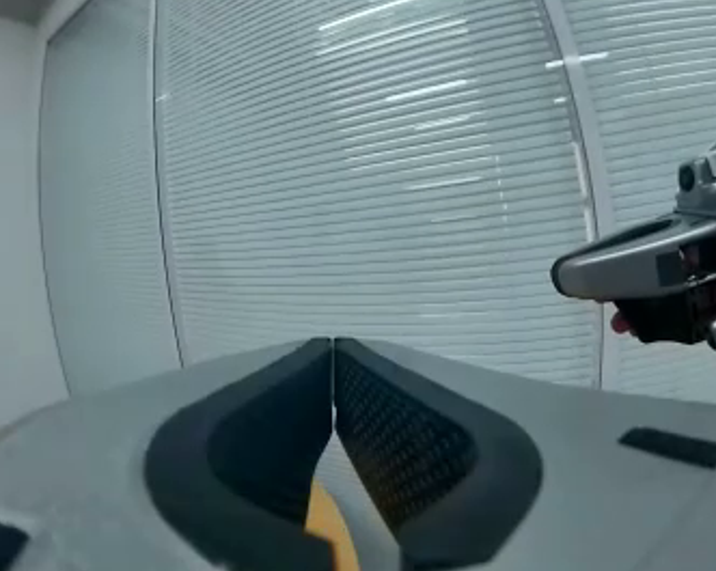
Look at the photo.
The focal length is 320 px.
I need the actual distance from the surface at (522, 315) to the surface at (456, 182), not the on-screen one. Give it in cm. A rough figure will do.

~30 cm.

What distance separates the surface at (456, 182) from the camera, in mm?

~614 mm.

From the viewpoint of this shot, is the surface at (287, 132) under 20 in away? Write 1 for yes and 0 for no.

0

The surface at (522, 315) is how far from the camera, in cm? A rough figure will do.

~64 cm.

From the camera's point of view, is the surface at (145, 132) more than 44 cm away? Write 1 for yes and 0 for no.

1

